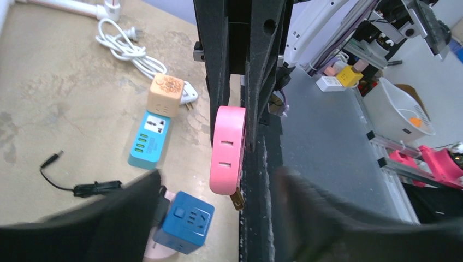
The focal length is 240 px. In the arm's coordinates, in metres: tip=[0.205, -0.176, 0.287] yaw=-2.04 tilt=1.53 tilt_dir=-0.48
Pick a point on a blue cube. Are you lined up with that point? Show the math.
Blue cube: pixel (182, 233)
Going straight down, the gripper lands at: (222, 171)
Error right in the picture ≈ 0.019 m, after correcting for the viewing angle (in raw pixels, the point is left of the landing spot)
Error up in the picture ≈ 0.015 m, after correcting for the viewing angle (in raw pixels, the point is below the landing spot)
Picture right, in the arm's axes = (cos(yaw), sin(yaw)) = (cos(-2.04), sin(-2.04)) = (-0.452, -0.892)
Picture up, in the arm's axes = (-sin(yaw), cos(yaw)) = (0.892, -0.452)
Move = error right × picture right + error up × picture up = 0.019 × (-0.452, -0.892) + 0.015 × (0.892, -0.452) = (0.005, -0.024) m
Target = tip + move = (0.205, -0.176) + (0.005, -0.024) = (0.210, -0.200) m
Distance to move = √(0.005² + (-0.024)²) = 0.025 m
Lined up (within 0.02 m)? 0.025 ≥ 0.02, so no
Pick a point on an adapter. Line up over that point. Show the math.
Adapter: pixel (150, 138)
Going straight down, the gripper lands at: (222, 171)
Error right in the picture ≈ -0.050 m
Error up in the picture ≈ 0.183 m
Picture right, in the arm's axes = (cos(yaw), sin(yaw)) = (cos(-2.04), sin(-2.04)) = (-0.452, -0.892)
Picture up, in the arm's axes = (-sin(yaw), cos(yaw)) = (0.892, -0.452)
Move = error right × picture right + error up × picture up = -0.050 × (-0.452, -0.892) + 0.183 × (0.892, -0.452) = (0.186, -0.038) m
Target = tip + move = (0.205, -0.176) + (0.186, -0.038) = (0.391, -0.214) m
Distance to move = √(0.186² + (-0.038)²) = 0.190 m
Lined up to begin with (within 0.02 m)? 0.190 ≥ 0.02, so no
